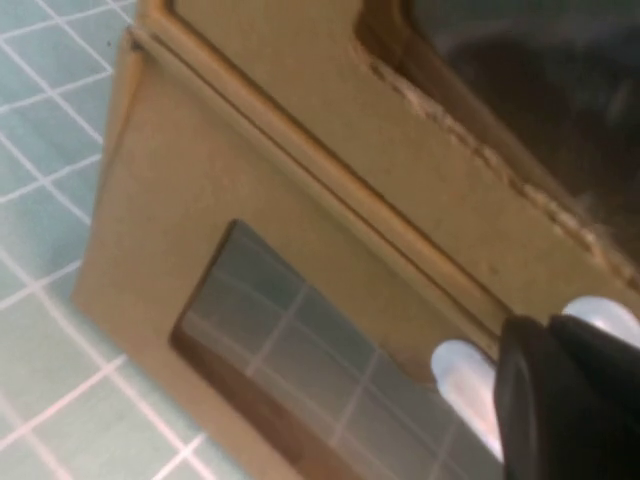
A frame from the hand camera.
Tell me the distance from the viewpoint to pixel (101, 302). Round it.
25 centimeters
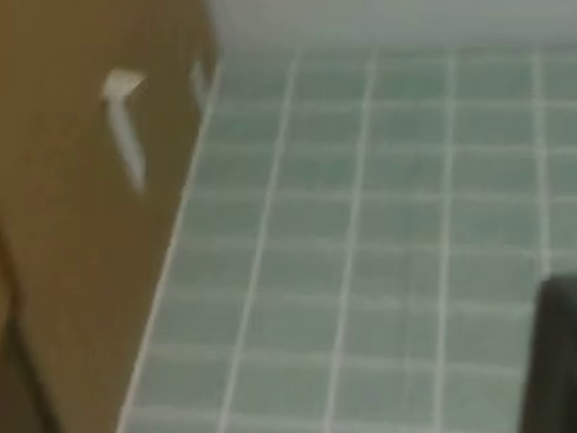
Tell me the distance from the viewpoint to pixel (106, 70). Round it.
58 centimeters
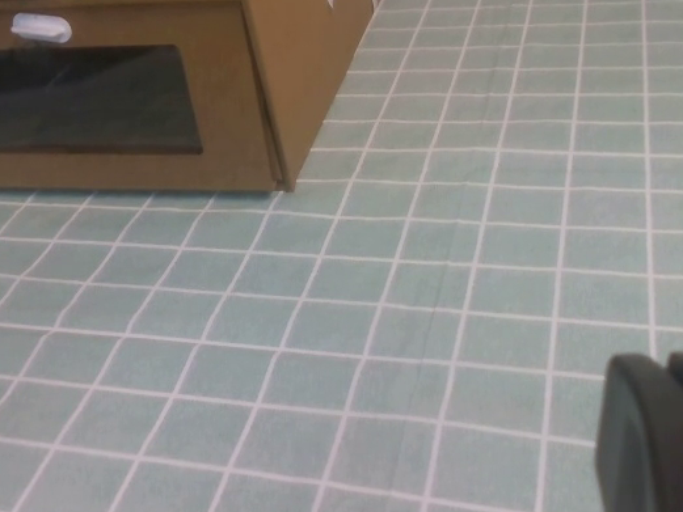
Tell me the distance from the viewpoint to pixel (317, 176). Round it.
57 centimeters
